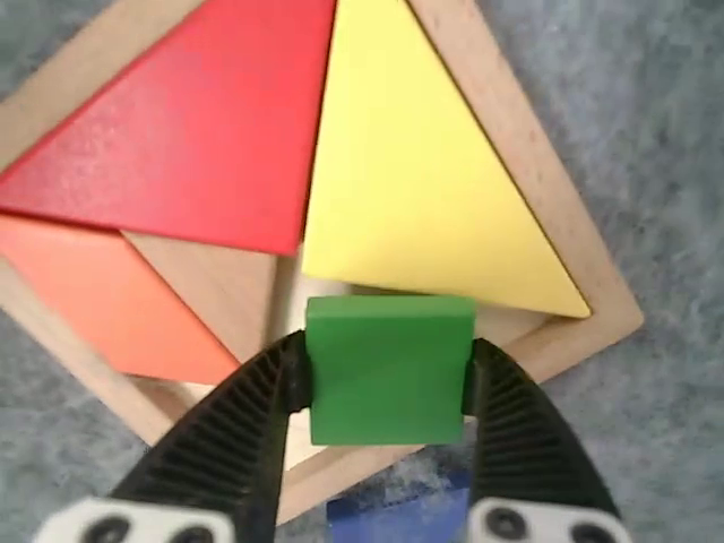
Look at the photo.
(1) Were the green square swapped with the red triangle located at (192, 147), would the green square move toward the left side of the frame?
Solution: yes
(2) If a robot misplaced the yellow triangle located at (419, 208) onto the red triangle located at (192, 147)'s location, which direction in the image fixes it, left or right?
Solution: right
